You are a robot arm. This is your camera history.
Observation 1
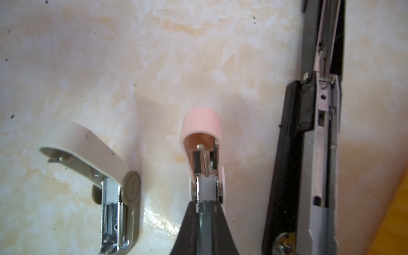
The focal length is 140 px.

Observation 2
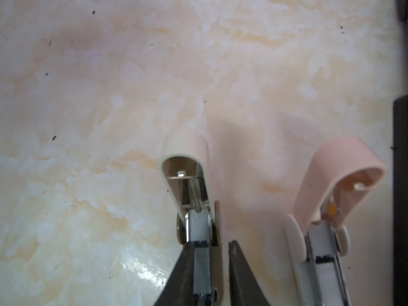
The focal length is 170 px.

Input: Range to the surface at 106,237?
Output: Roughly 5.4 inches.
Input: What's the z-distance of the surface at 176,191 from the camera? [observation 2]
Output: Roughly 3.6 inches.
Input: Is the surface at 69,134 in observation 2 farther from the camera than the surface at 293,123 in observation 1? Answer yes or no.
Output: Yes.
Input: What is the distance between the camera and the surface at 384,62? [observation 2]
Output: Roughly 5.6 inches.
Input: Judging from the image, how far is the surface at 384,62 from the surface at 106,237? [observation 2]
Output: Roughly 10.5 inches.
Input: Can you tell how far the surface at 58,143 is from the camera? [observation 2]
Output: Roughly 6.4 inches.
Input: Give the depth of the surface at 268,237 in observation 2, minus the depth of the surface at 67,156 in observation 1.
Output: 1.7 inches.
